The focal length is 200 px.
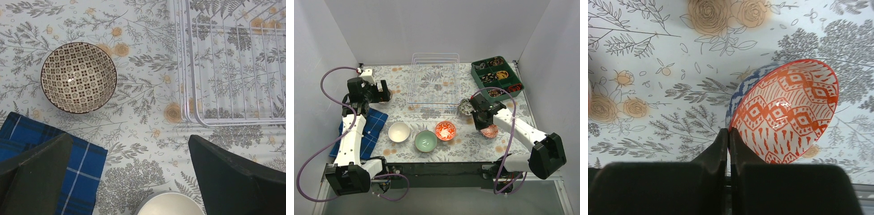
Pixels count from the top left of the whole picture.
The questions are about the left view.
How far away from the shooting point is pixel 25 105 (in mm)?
346

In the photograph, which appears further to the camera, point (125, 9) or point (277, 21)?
point (277, 21)

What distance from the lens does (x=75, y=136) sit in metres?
0.35

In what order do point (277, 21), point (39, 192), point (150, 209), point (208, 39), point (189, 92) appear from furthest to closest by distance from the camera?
point (277, 21)
point (208, 39)
point (189, 92)
point (150, 209)
point (39, 192)

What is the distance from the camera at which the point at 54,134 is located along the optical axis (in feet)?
1.08

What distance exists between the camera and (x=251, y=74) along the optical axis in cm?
44.3

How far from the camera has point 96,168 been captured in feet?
1.06

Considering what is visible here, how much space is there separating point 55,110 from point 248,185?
342mm

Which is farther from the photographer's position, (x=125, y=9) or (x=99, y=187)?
(x=125, y=9)

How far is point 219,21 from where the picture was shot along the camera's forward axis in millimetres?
453

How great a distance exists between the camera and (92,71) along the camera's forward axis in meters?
0.36

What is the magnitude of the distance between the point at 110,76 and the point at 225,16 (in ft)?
1.00

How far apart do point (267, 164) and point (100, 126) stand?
340 millimetres

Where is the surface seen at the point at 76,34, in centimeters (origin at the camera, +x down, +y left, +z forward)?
(-14.0, 12.9, 38.7)

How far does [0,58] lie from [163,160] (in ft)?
1.16

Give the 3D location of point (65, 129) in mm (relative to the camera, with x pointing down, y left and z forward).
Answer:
(39, 139, 351)

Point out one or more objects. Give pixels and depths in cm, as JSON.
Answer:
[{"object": "blue cloth", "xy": [84, 175], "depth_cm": 31.3}, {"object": "dark grey bowl", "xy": [78, 77], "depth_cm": 36.2}]

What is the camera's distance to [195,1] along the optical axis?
44.9 centimetres
